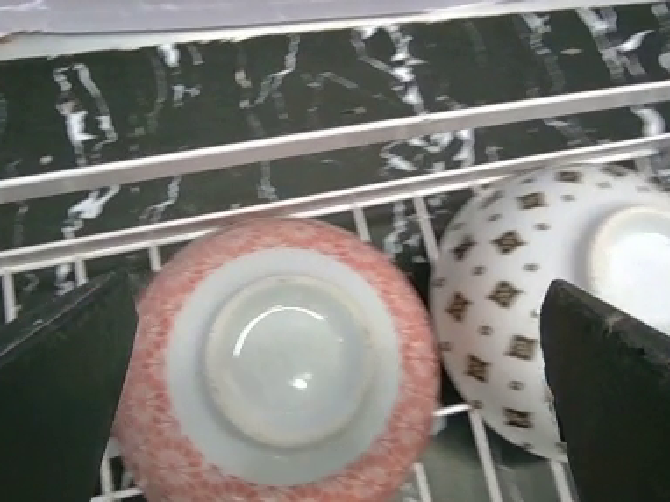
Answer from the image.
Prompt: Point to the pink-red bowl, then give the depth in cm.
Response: (277, 388), 19.4 cm

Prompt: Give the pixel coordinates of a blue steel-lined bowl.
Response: I can't tell, because I don't see any blue steel-lined bowl.

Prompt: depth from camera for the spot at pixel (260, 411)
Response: roughly 19.3 cm

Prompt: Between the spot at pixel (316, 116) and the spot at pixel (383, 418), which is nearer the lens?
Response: the spot at pixel (383, 418)

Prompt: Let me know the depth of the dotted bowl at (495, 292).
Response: roughly 23.7 cm

